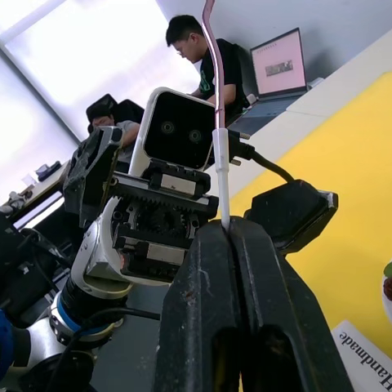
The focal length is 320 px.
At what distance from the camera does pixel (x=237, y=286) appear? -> That's 2.6 inches.
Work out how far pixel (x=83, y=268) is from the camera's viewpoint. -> 11.5 inches.
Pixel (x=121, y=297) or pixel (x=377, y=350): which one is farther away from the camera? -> Pixel (x=121, y=297) is the farther one.
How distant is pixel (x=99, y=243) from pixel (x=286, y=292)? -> I'd say 9.0 inches.
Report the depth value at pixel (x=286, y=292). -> It's 2.5 inches away.
